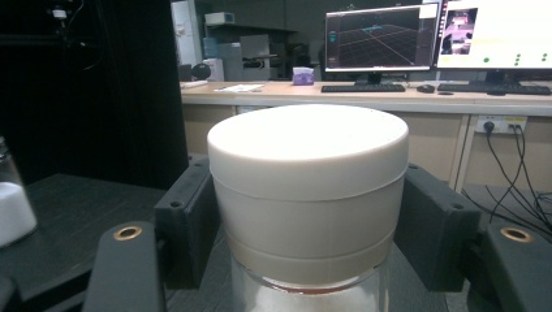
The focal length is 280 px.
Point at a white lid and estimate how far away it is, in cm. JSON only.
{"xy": [313, 152], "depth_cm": 6.3}
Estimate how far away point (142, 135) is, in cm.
135.7
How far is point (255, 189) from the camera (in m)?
0.066
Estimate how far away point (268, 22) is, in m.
4.648
